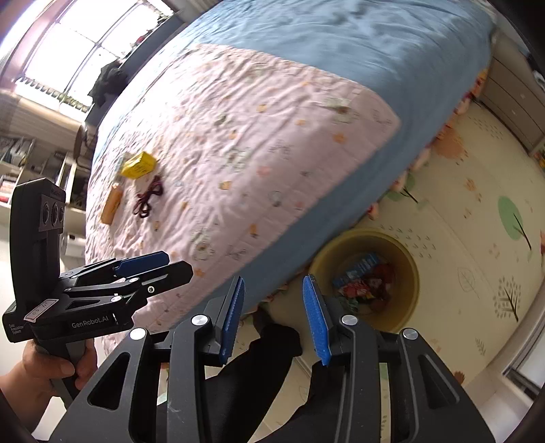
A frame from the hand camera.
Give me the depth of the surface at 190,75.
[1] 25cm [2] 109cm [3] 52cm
[3] 52cm
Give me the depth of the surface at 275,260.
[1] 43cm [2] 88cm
[1] 43cm
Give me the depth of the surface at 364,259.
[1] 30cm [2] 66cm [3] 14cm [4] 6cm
[2] 66cm
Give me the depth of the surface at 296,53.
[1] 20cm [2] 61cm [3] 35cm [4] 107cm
[3] 35cm
